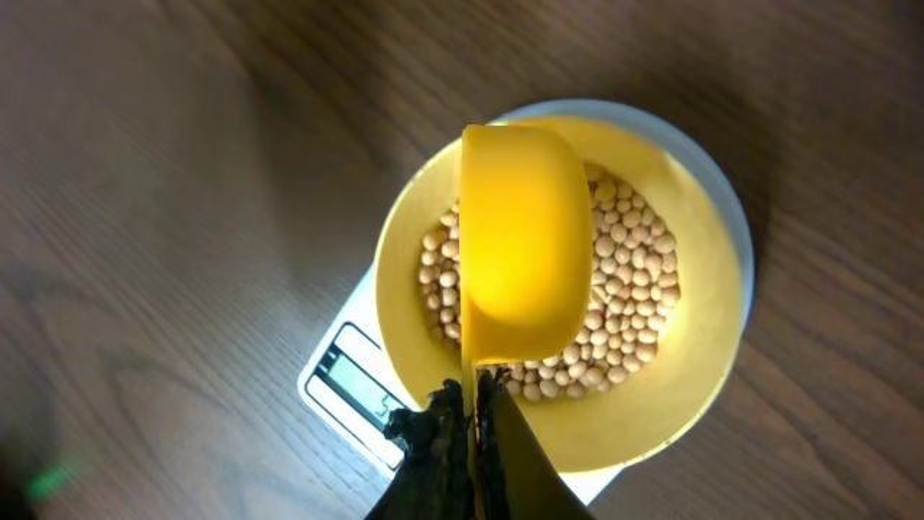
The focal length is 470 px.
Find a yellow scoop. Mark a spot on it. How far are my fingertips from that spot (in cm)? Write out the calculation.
Where the fingertips would meet: pixel (456, 429), depth ≈ 9.5 cm
Yellow scoop: pixel (526, 237), depth ≈ 10.0 cm
Ahead = object depth - fingertip depth = 10.0 - 9.5 = 0.5 cm
Right of the fingertips ≈ 1.5 cm
Down from the fingertips ≈ -3.9 cm
Straight-line distance = √(ahead² + right² + down²) = √(0.5² + 1.5² + (-3.9)²) = 4.2 cm
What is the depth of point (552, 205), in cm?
10.2
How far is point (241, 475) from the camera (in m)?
0.293
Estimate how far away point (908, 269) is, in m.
0.196
